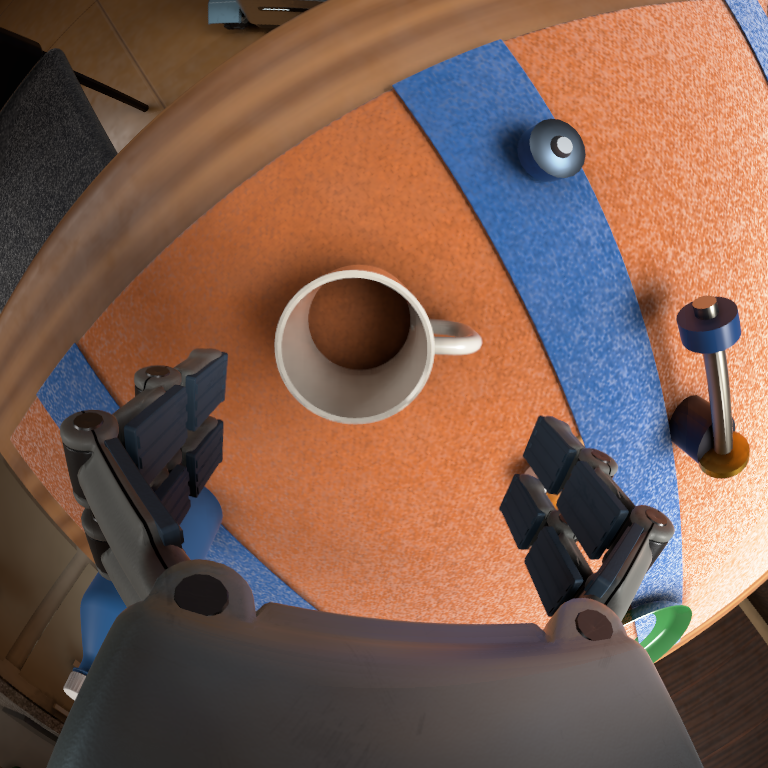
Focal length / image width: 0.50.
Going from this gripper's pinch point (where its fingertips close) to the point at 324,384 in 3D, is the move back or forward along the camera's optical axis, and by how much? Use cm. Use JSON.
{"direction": "forward", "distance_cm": 11.1}

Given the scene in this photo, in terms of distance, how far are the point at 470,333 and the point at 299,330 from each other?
11.4 cm

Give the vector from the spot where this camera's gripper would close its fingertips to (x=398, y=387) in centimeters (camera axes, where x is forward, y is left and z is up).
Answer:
(9.9, -1.2, 1.9)

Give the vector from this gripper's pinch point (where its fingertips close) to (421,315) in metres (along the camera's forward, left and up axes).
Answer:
(0.059, -0.023, 0.059)

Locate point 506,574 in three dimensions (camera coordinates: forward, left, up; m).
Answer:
(0.398, -0.143, -0.222)

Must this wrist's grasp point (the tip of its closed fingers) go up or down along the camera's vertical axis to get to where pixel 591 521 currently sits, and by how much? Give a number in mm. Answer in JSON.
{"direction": "down", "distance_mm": 19}

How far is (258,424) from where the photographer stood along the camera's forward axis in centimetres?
31.9

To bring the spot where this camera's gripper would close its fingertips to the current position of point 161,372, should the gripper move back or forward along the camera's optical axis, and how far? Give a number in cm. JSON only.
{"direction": "back", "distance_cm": 4.6}

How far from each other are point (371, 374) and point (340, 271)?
109mm

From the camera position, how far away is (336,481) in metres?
0.34

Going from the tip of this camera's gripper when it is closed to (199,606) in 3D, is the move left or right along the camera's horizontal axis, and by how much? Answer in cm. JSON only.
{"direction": "left", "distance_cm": 2.2}

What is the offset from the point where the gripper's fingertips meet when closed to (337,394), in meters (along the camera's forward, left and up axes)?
(0.107, 0.028, 0.015)

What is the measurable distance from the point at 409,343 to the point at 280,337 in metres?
0.10

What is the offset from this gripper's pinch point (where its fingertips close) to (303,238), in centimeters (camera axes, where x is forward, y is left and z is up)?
(11.9, 5.6, 12.8)

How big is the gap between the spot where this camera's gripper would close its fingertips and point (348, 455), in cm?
19.1

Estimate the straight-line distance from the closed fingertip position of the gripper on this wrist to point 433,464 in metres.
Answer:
0.20

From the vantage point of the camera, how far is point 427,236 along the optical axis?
0.27 m

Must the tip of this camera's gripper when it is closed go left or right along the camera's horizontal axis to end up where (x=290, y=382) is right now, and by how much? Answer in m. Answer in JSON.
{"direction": "left", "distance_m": 0.051}

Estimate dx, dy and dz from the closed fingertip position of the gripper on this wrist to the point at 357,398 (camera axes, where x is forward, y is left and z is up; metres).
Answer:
(0.107, 0.015, 0.012)

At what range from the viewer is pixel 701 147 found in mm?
230
